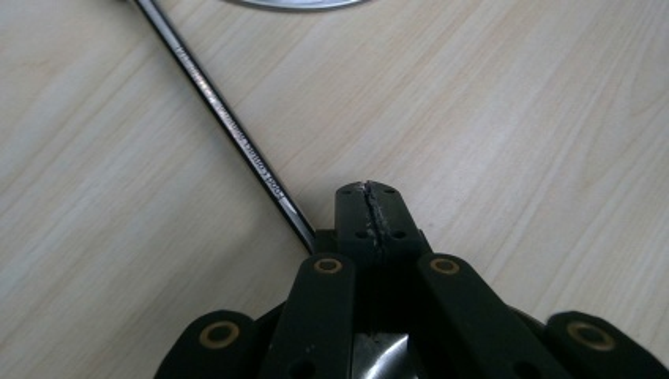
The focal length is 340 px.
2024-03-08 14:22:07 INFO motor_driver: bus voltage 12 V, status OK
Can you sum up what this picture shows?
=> A black gripper with its jaws closed is over a light wood-grain surface, with a thin dark rod beside it and the edge of a shiny, curved object at the top.
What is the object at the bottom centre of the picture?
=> A black gripper
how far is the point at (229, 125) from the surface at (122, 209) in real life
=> 4.3 cm
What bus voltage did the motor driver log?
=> 12 V
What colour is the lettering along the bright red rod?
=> The rod is black rather than red, and its lettering is pale.
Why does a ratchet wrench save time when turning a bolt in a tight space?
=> It lets the handle swing back without turning the bolt, so the tool needn't be lifted off and refitted.
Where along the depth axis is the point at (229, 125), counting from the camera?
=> 11.3 cm
